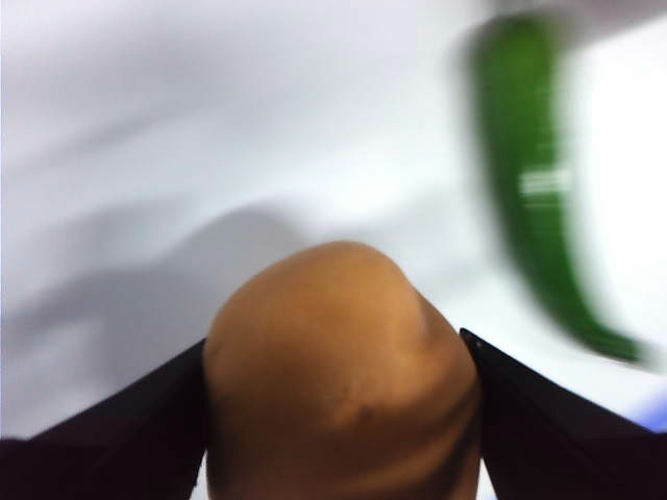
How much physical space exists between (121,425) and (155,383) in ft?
0.05

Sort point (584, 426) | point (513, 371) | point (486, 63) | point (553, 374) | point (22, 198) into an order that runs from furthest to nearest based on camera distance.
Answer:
point (553, 374)
point (486, 63)
point (22, 198)
point (513, 371)
point (584, 426)

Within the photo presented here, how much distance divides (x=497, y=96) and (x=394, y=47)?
1.65 inches

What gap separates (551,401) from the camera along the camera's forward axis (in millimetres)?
90

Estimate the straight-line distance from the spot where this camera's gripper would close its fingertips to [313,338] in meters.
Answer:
0.04

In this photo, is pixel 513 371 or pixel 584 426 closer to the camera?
pixel 584 426

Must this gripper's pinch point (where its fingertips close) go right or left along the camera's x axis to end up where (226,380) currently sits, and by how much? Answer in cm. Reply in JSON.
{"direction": "left", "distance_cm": 2.4}

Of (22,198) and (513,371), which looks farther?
(22,198)

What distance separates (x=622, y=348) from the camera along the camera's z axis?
0.20 metres

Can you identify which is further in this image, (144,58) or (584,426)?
(144,58)

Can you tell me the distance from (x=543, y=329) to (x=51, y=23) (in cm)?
21.4

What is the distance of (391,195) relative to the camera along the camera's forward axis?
7.11 inches

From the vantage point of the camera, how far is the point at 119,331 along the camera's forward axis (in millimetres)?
163

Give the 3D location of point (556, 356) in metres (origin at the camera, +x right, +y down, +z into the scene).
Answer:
(0.092, 0.046, 0.204)

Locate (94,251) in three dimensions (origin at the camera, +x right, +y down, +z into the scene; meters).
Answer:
(-0.083, 0.000, 0.159)

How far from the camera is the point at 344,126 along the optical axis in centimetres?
17.4

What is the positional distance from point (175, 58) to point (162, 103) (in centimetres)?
1.6

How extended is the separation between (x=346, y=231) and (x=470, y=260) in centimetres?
5.3

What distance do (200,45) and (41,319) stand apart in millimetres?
106

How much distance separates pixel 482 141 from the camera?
0.593 feet

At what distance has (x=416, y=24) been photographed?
174 mm

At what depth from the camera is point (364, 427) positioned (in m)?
0.08

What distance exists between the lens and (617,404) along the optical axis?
21.5cm

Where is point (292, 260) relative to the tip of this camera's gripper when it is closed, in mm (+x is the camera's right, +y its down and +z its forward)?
(-15, -27, 13)

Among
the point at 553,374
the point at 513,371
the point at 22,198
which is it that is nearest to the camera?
the point at 513,371

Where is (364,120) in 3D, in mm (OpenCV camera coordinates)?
(8, -48, 175)

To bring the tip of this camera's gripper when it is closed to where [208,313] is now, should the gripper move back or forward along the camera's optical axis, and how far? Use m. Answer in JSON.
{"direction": "forward", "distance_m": 0.047}
